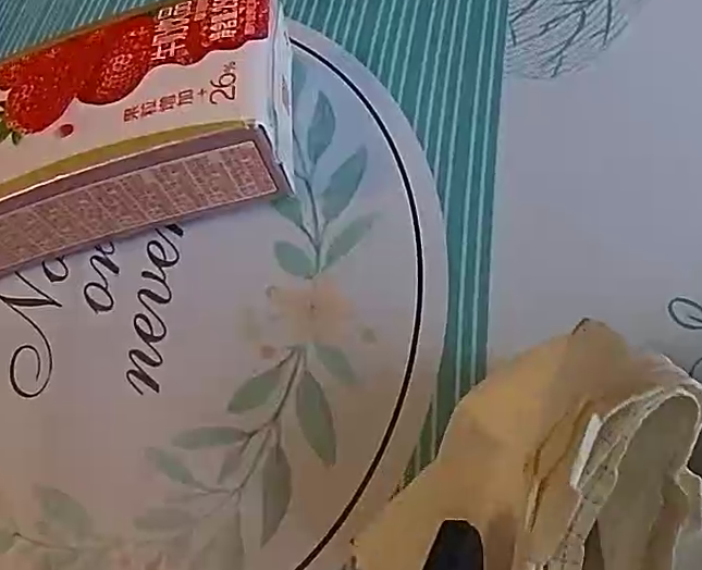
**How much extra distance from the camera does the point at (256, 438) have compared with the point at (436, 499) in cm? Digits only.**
3.0

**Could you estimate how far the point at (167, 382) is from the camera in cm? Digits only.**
15.2

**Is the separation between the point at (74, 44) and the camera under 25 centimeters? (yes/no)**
yes

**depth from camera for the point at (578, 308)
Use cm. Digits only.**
14.5

